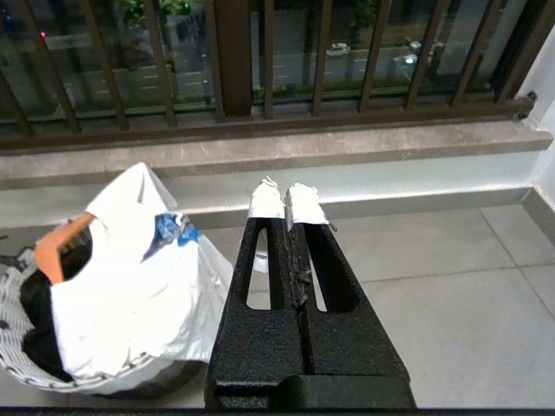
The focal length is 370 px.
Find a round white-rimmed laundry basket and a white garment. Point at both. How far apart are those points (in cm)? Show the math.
Round white-rimmed laundry basket: pixel (140, 371), depth: about 58.1 cm
White garment: pixel (137, 307), depth: about 60.8 cm
Offset across the image: about 9.6 cm
Depth offset = 60.8 - 58.1 = 2.7 cm
Total distance = sqrt(offset across the image^2 + depth offset^2) = sqrt(9.6^2 + 2.7^2) = 10.0 cm
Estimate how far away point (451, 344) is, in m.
0.892
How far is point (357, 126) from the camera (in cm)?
101.3
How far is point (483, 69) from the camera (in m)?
1.000
